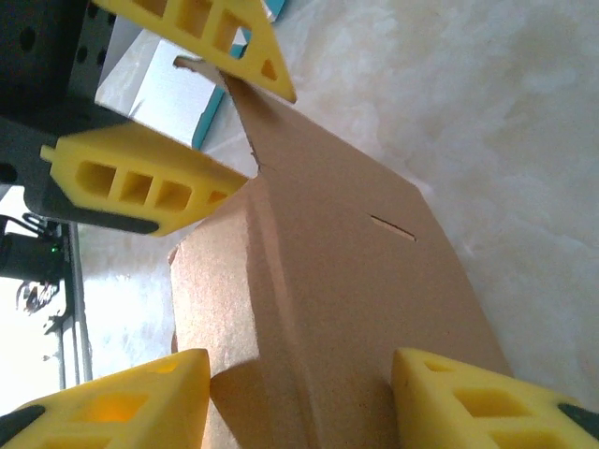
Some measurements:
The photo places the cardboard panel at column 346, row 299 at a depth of 9.8cm.
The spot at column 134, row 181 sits 11.9cm from the camera.
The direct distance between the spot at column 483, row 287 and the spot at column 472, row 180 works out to 6.5cm.
